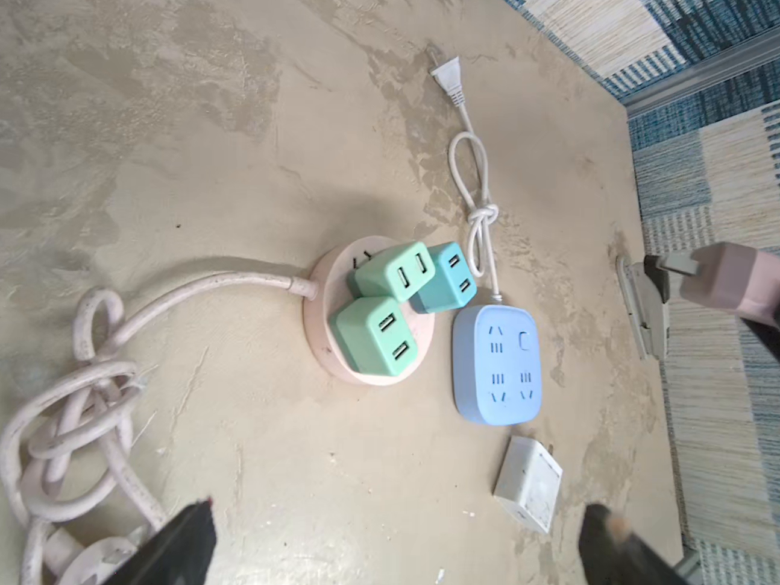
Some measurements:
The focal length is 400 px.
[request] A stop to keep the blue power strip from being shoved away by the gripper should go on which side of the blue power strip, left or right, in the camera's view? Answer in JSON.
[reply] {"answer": "right"}
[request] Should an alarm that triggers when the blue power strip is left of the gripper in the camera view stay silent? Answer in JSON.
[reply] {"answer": "yes"}
